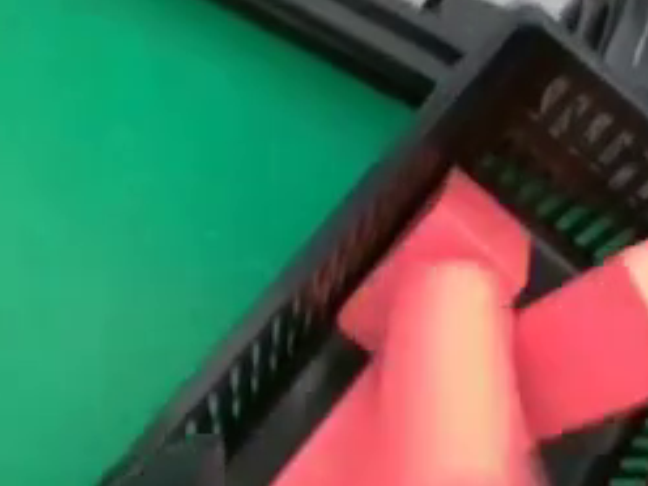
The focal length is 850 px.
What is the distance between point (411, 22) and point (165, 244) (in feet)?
0.300

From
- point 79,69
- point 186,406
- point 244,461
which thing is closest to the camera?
point 186,406

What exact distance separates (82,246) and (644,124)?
0.142 m

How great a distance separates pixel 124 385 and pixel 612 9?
6.46 inches

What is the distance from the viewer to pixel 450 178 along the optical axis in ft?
0.722

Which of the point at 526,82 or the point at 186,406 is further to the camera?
the point at 526,82

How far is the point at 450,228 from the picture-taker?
0.198m

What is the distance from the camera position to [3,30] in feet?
0.754

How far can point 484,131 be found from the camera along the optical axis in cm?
22.8

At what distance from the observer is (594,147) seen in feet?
0.710

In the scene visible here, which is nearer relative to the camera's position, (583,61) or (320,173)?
(583,61)

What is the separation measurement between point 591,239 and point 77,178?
0.461 ft

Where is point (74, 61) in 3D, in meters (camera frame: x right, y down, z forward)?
(-0.066, -0.047, 0.231)

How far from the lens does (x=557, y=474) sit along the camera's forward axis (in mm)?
219

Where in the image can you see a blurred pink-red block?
(429, 414)

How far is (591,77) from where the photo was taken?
20.4cm

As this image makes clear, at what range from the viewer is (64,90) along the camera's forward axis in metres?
0.227

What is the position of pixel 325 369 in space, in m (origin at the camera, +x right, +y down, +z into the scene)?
(0.001, 0.033, 0.215)
